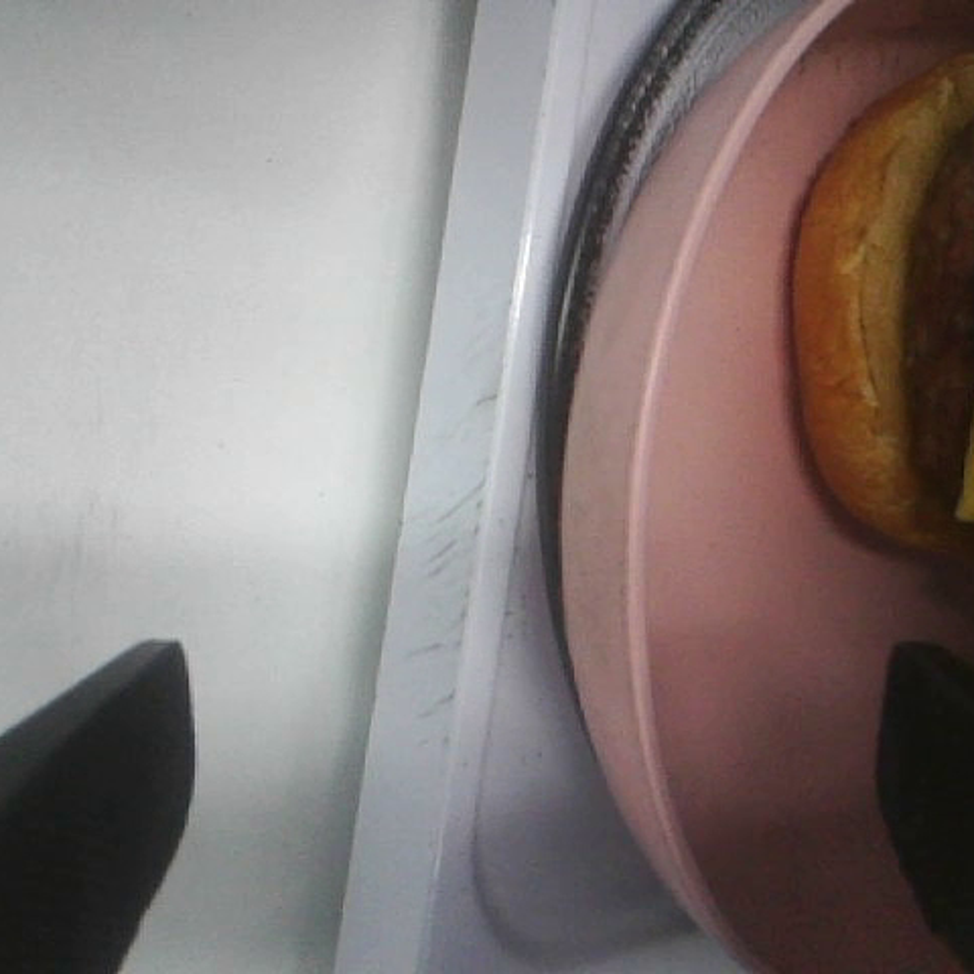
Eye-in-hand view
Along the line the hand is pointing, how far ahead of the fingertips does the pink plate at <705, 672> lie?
7.0 centimeters
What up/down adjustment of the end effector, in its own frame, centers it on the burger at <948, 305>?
3.1 centimeters up
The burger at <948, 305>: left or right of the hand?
right
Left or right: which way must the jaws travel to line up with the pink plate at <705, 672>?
right
